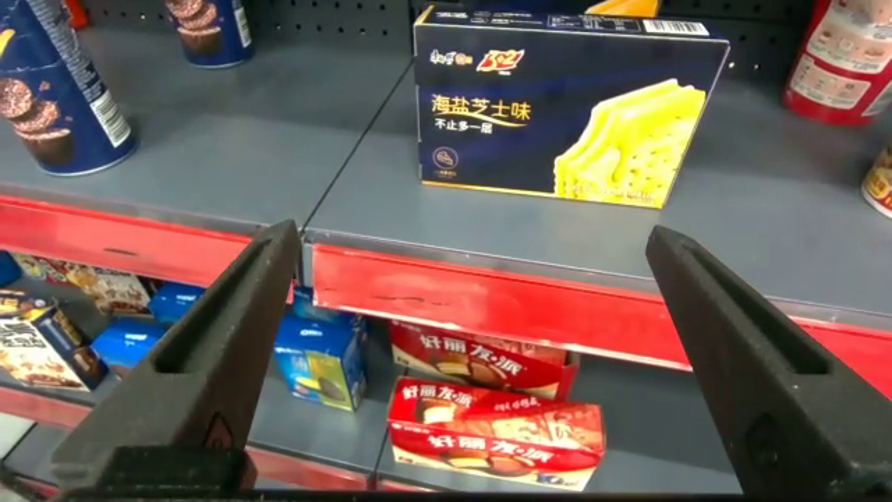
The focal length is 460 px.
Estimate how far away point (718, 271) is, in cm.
10.2
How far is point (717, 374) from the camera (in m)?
0.094
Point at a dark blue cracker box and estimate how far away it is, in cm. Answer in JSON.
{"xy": [569, 126], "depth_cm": 28.1}
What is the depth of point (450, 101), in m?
0.281
